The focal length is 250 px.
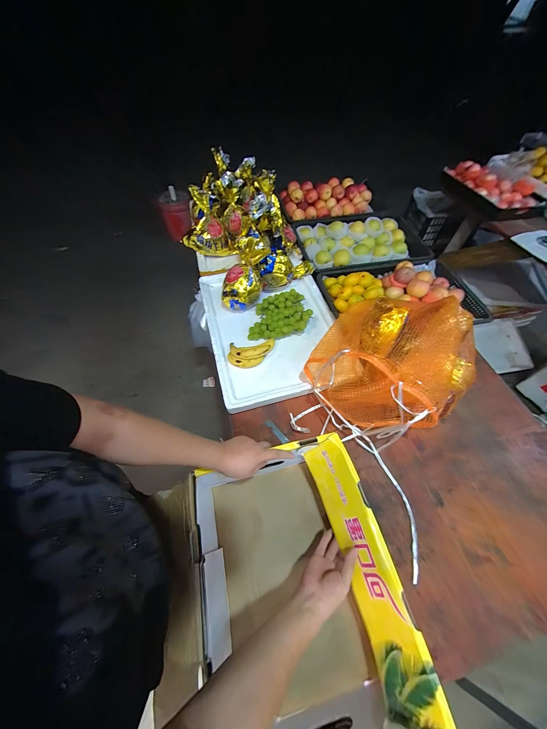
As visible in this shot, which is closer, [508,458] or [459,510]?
[459,510]

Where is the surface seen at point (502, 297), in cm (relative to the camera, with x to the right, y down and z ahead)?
(159.2, -46.7, 172.0)

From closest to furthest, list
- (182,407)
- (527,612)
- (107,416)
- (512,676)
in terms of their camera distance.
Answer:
(107,416) → (527,612) → (512,676) → (182,407)

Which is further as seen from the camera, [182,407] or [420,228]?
[420,228]

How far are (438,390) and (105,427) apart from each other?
0.657 m

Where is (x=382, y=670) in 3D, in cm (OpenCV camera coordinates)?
(18.2, 51.0, 41.2)

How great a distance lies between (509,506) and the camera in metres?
0.627

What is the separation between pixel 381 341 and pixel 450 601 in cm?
59.7

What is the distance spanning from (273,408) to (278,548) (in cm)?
34.7

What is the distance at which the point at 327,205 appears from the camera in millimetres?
1352

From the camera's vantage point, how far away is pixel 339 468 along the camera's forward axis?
537 mm

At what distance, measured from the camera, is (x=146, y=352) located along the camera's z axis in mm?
2077

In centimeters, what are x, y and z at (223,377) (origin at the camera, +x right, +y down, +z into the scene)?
(-15.7, 4.1, 77.4)

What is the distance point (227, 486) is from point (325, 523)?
25.6cm

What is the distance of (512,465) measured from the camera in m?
0.688

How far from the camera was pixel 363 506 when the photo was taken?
48.7cm

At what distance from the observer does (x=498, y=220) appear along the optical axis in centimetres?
147.6

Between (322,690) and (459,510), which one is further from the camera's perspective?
(459,510)

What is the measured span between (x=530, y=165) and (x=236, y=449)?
2.359 meters

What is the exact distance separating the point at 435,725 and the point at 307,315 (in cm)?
84.8

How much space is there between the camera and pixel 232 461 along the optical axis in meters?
0.492

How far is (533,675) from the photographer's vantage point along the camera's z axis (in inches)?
30.40

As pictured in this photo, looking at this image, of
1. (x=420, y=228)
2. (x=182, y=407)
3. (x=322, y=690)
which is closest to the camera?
(x=322, y=690)
